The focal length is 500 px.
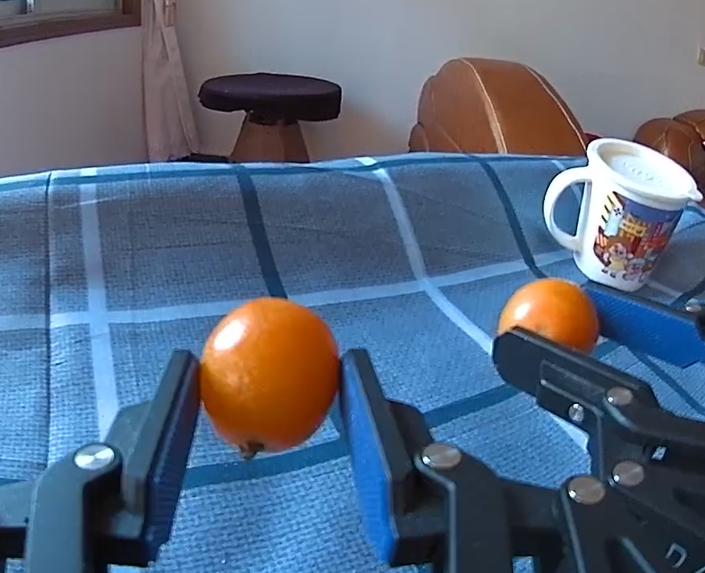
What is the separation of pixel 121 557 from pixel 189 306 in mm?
210

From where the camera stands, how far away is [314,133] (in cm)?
239.8

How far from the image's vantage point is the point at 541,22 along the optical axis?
2.042 meters

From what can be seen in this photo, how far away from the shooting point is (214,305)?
0.272 meters

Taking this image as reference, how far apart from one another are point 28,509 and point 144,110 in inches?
94.17

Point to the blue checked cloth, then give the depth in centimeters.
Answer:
(26, 301), 23.1 centimeters

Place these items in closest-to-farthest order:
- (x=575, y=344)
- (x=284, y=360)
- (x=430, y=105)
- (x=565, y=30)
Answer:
(x=284, y=360) → (x=575, y=344) → (x=430, y=105) → (x=565, y=30)

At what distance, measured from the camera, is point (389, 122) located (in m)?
2.361

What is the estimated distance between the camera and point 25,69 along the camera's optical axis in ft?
3.975

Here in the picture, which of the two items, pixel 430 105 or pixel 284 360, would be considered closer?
pixel 284 360

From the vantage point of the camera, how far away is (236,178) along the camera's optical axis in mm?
316

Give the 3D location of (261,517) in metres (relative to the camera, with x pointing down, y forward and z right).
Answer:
(0.091, 0.174, -0.032)

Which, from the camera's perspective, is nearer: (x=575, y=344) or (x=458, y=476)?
(x=458, y=476)

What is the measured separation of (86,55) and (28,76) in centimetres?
37.5

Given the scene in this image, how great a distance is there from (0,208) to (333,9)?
2241 millimetres

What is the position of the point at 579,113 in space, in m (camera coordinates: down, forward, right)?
(-0.853, 2.259, 1.213)

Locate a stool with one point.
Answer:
[271, 116]

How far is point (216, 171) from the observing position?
1.031 feet

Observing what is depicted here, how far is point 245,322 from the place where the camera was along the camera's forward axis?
0.386 ft
